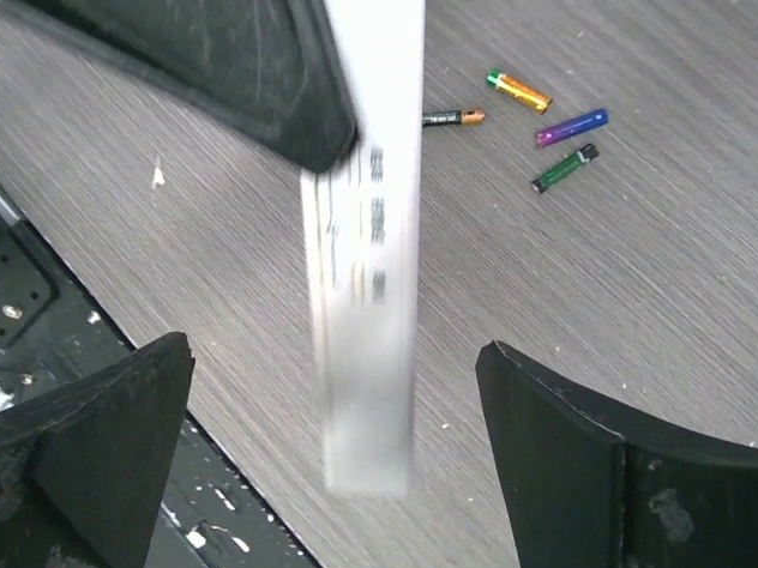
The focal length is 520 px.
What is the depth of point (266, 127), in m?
0.100
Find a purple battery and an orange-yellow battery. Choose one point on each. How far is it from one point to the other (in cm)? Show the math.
Purple battery: pixel (585, 122), depth ~ 31.8 cm
Orange-yellow battery: pixel (511, 86), depth ~ 32.8 cm
Offset across the image ~ 5.0 cm
Depth offset = 32.8 - 31.8 = 1.0 cm
Total distance = sqrt(offset across the image**2 + depth offset**2) = sqrt(5.0**2 + 1.0**2) = 5.1 cm
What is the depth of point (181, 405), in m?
0.142
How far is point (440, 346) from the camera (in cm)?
34.0
